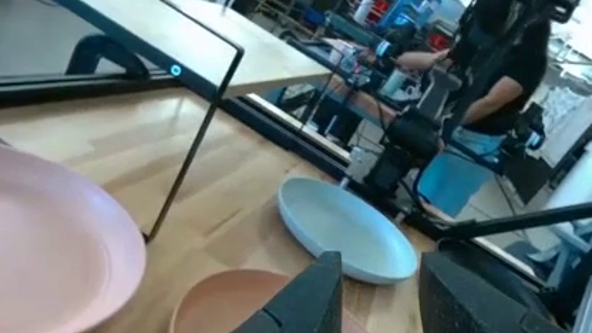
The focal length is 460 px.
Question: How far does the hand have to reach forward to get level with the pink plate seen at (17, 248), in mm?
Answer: About 184 mm

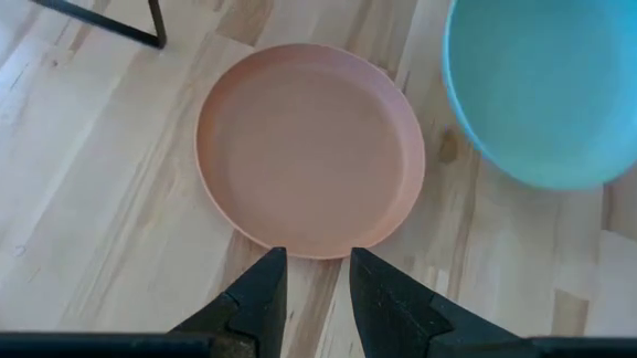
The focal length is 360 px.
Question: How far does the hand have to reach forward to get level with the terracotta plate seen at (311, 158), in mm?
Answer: About 202 mm

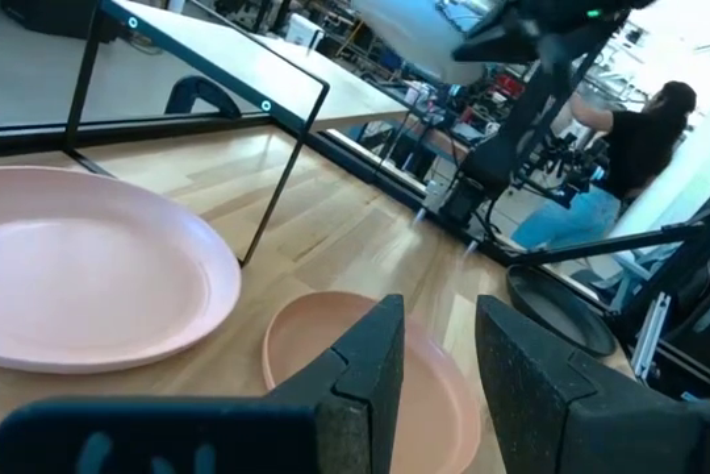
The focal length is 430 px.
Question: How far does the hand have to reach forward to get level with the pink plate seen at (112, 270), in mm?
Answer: About 188 mm

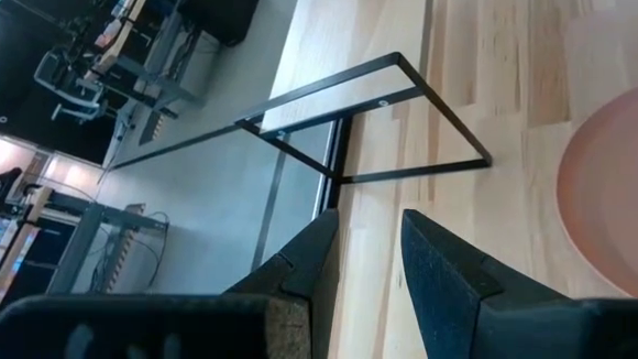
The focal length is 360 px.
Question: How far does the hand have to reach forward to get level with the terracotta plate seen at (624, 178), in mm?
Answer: About 166 mm

